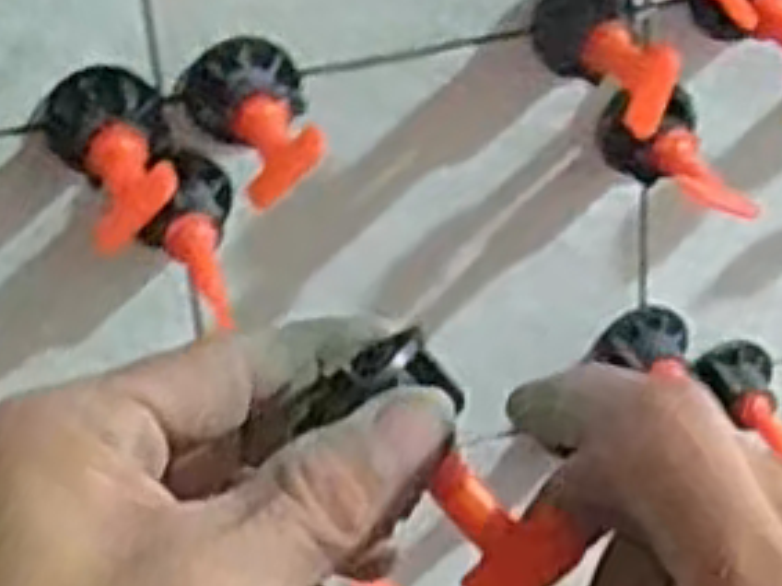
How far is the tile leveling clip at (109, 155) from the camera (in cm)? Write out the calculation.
Edges: (71, 72), (148, 225)
Real size ≈ 4.5 cm
Size in the image = √((148 − 71)² + (225 − 72)²) = 171 px
Focal length ≈ 1570 px
Distance = focal length × real size / size in the image = 1570 × 4.5 / 171 = 41.3 cm
